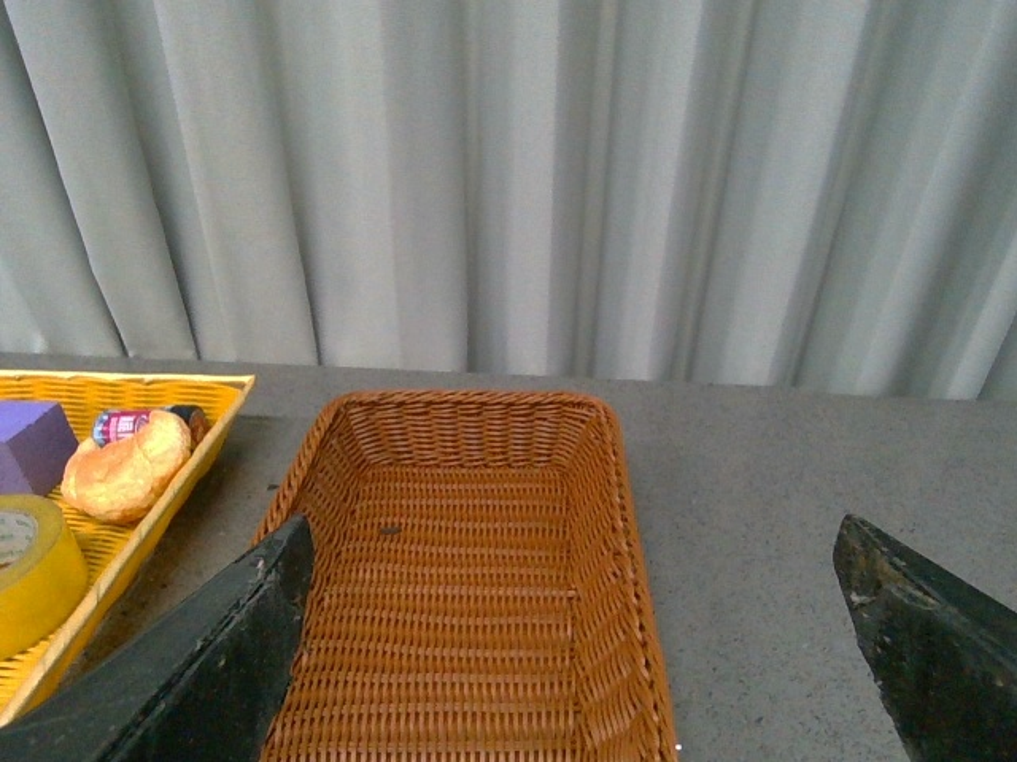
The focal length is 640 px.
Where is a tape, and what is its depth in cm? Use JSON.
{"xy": [43, 572], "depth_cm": 39.1}
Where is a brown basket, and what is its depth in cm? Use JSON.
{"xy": [479, 626], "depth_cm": 39.8}
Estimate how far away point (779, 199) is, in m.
0.608
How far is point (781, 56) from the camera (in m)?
0.555
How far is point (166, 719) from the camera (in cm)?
6.4
